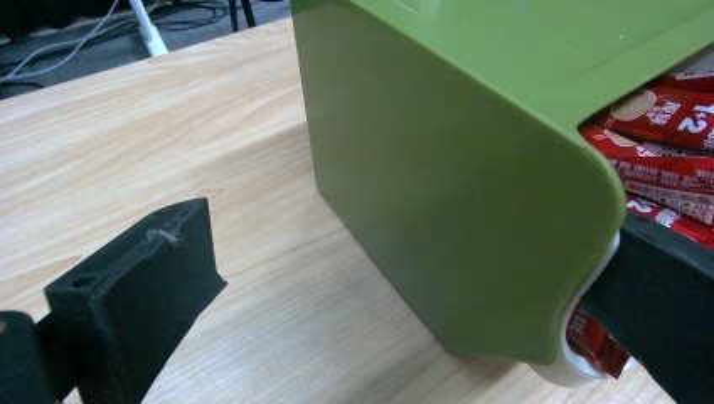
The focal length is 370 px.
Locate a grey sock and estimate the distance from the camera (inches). This image doesn't seem to have a grey sock in it.
